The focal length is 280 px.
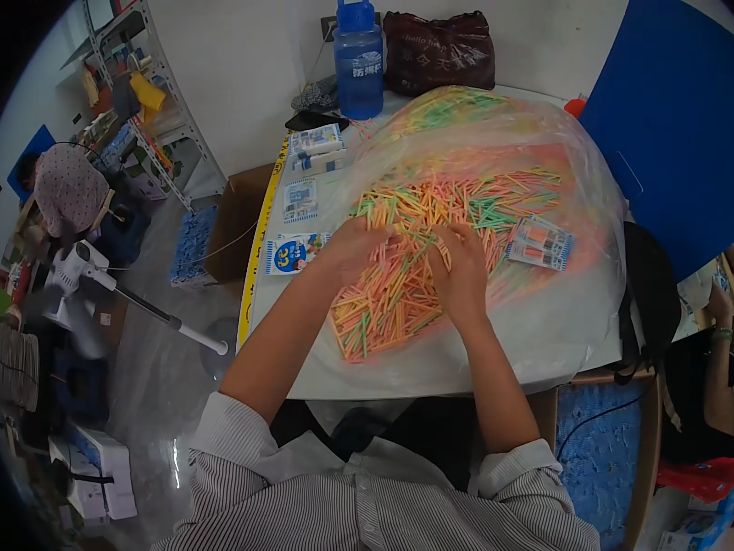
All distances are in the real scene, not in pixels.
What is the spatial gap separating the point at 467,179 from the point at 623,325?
0.411 metres

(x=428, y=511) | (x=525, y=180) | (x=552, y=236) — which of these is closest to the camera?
(x=428, y=511)

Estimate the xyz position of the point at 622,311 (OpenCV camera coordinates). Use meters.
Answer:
(0.465, 0.061, 0.354)

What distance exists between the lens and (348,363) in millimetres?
368

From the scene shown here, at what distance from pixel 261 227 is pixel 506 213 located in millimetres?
455

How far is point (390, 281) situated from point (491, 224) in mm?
203

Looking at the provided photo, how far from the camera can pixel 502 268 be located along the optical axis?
0.417m

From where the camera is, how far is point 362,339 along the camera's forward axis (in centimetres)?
37.8

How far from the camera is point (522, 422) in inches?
10.34

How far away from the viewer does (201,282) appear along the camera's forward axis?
1.086 m

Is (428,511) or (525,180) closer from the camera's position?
(428,511)

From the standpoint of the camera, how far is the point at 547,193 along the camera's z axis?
0.503m

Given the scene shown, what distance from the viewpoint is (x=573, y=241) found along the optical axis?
39.6 centimetres

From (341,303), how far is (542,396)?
405mm

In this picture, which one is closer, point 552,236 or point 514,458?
point 514,458

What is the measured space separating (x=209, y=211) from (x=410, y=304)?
118.7 cm

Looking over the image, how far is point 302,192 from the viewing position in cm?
52.7

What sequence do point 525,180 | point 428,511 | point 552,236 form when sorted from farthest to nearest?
1. point 525,180
2. point 552,236
3. point 428,511

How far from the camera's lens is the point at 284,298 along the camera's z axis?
28.3cm

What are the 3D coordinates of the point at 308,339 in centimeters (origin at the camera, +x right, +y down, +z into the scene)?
(-6.5, 6.9, 29.7)

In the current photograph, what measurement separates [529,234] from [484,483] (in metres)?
0.392

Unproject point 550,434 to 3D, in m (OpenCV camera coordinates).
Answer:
(0.337, 0.299, 0.383)

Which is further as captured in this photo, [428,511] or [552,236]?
[552,236]
